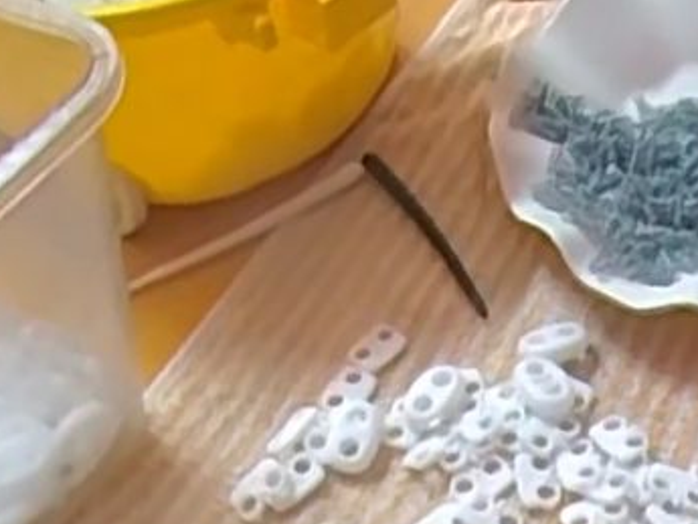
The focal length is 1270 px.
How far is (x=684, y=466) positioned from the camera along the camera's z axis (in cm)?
36.1

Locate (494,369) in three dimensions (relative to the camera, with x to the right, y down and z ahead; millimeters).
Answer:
(46, 34, 398)

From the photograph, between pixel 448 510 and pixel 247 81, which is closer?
pixel 448 510

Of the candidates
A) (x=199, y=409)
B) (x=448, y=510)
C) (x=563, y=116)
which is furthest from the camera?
(x=563, y=116)

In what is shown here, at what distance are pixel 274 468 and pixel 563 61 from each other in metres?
0.198

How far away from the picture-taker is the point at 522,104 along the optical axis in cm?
44.4

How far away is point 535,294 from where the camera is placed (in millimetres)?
413

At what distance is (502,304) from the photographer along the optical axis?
0.413 meters

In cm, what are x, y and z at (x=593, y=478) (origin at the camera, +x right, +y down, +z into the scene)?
(7.0, 6.2, 36.0)

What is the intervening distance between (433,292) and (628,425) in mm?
81

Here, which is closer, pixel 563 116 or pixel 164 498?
pixel 164 498

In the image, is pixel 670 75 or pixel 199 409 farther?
pixel 670 75

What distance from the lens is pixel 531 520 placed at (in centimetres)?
36.0

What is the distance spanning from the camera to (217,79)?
399 millimetres

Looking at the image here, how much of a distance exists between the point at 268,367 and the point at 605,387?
10.8cm

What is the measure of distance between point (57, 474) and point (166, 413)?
49mm

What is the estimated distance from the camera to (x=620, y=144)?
432 mm

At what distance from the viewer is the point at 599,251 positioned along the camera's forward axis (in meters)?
0.395

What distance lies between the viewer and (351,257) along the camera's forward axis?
436 mm

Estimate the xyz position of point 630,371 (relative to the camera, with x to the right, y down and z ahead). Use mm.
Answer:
(87, 34, 388)

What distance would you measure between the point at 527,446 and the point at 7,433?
0.148 meters

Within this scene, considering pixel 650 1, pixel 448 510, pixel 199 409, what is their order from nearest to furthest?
pixel 448 510, pixel 199 409, pixel 650 1

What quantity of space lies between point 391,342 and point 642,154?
0.110m
